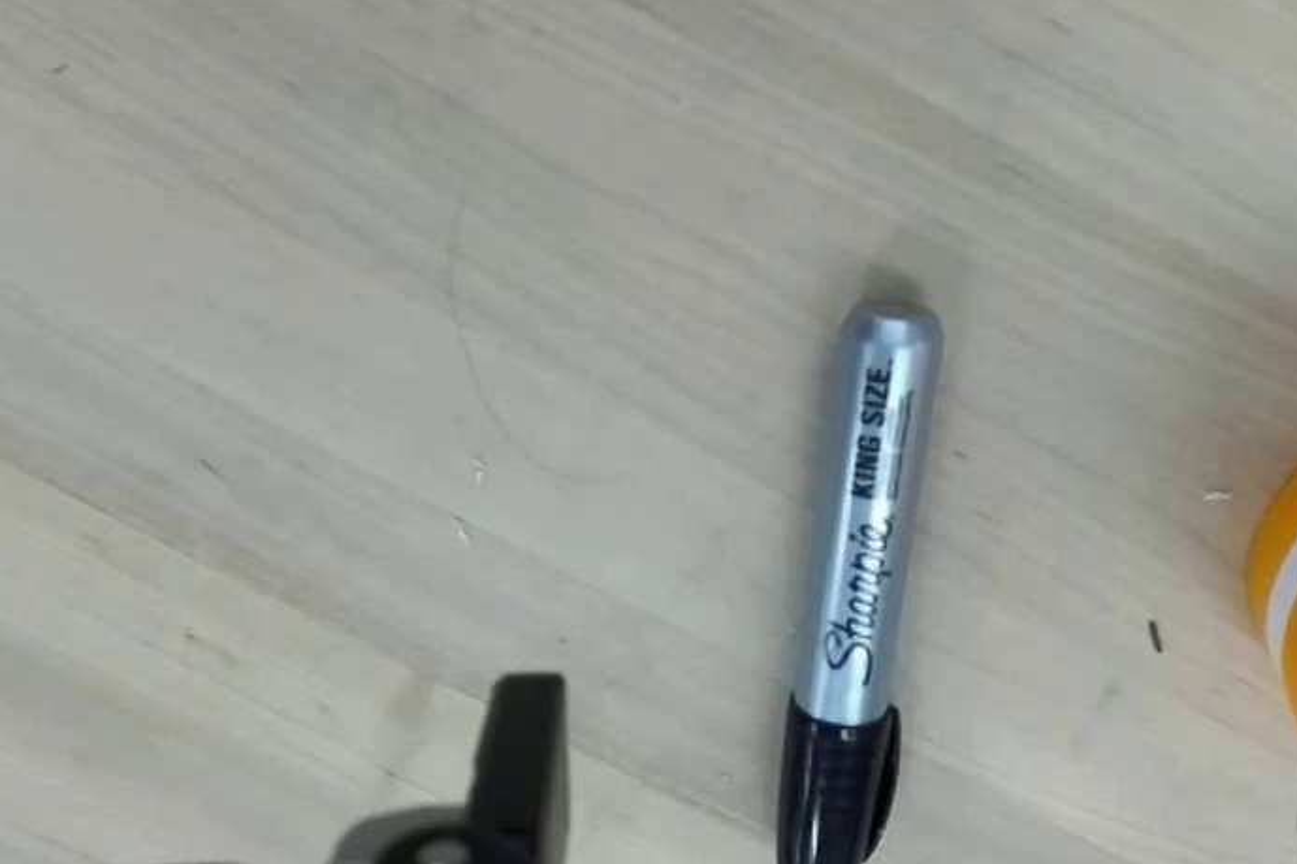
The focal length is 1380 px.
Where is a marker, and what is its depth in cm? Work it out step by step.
Position in the image: (889, 347)
Endpoints: (808, 596), (902, 605)
Apparent span = √((902 - 808)² + (605 - 596)²) = 94 px
Real span ≈ 2.0 cm
Distance = focal length × real span / apparent span = 1380 × 2.0 / 94 = 29.4 cm
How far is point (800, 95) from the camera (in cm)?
27.2
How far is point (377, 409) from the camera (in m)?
0.311
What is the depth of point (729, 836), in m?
0.345
